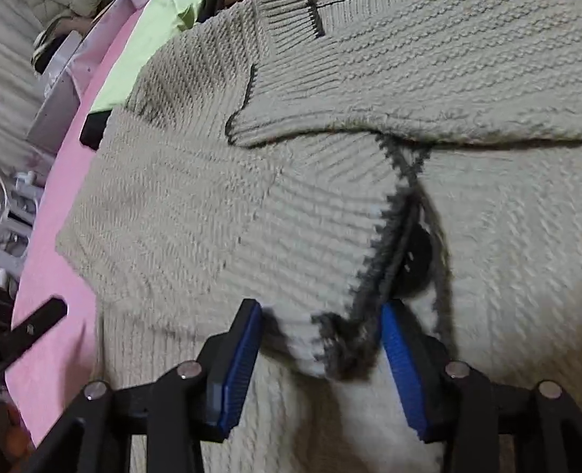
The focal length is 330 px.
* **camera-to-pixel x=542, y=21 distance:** 10.8 cm
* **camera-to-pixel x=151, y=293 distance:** 18.3 cm
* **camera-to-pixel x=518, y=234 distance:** 9.4 cm
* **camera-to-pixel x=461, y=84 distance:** 13.0 cm
